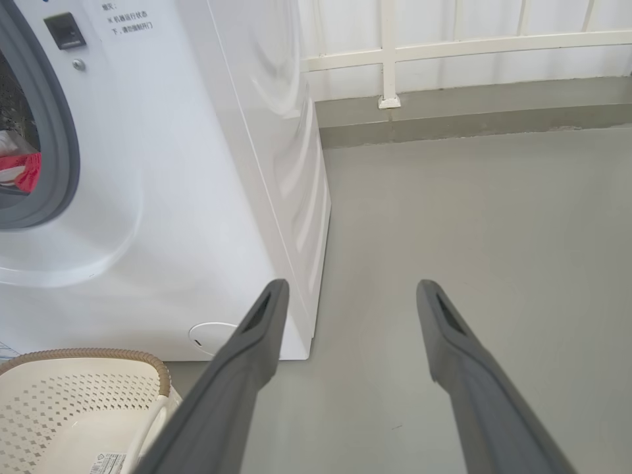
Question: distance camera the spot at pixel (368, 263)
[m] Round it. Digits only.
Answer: 0.64

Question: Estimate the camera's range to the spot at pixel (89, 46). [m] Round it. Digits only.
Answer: 0.24

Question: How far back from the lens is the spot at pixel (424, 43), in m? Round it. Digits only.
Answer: 0.90

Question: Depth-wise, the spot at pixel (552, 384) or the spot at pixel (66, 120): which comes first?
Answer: spot at pixel (66, 120)

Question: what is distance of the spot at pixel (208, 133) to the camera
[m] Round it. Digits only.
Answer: 0.25

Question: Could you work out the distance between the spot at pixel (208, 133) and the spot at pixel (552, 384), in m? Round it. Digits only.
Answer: 0.50

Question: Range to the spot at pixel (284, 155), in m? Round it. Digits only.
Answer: 0.40

